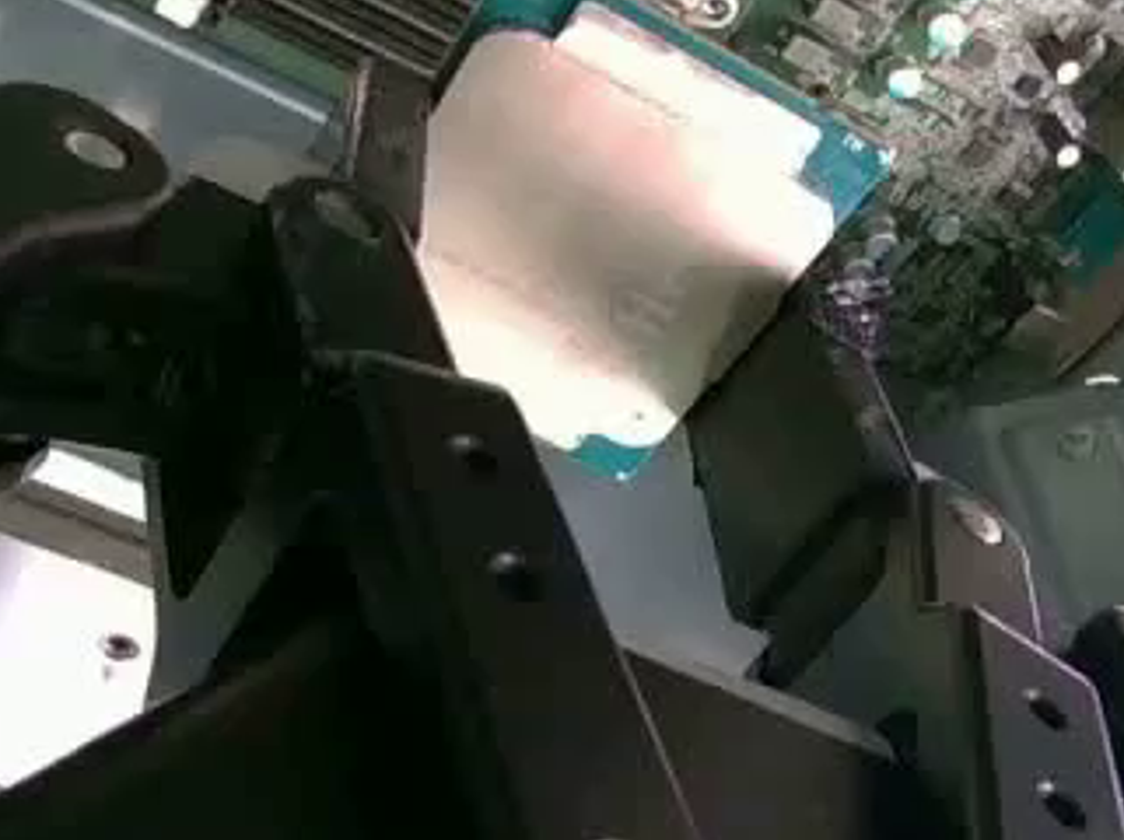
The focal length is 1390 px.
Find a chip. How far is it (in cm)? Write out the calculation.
Pixel: (621, 236)
Opposite edges: (430, 132), (766, 320)
Apparent span = √((766 - 430)² + (320 - 132)²) = 385 px
Physical span ≈ 4.1 cm
Depth = focal length · physical span / apparent span = 1390 · 4.1 / 385 = 14.8 cm
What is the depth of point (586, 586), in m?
0.081
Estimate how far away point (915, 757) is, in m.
0.093
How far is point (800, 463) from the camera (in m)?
0.135
